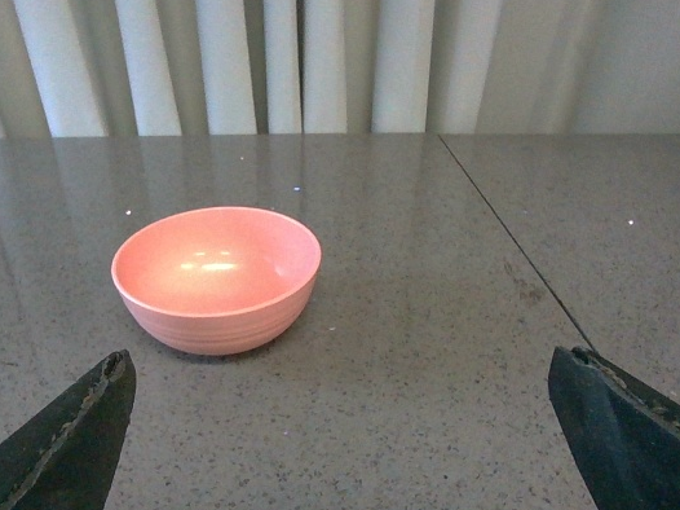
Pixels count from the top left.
> Before I do anything, I need to know how wide the bowl is.
Approx. 11.9 centimeters.
> depth of the bowl
Approx. 38.9 centimeters.
